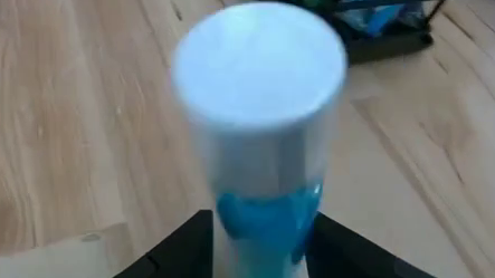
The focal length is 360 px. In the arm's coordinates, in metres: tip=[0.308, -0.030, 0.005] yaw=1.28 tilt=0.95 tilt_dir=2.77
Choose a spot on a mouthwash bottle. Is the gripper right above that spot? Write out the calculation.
Mouthwash bottle: at (260, 59)
Spot straight below the gripper: (259, 224)
Error right in the image: about -0.011 m
Error up in the image: about 0.000 m
Image right, in the arm's axes = (cos(yaw), sin(yaw)) = (cos(1.28), sin(1.28)) = (0.287, 0.958)
Image up, in the arm's axes = (-sin(yaw), cos(yaw)) = (-0.958, 0.287)
Move = error right * image right + error up * image up = -0.011 * (0.287, 0.958) + 0.000 * (-0.958, 0.287) = (-0.003, -0.011) m
Goal = tip + move = (0.308, -0.030) + (-0.003, -0.011) = (0.305, -0.041) m
Distance to move = sqrt((-0.003)^2 + (-0.011)^2) = 0.011 m
Lined up (within 0.02 m)? 0.011 < 0.02, so yes
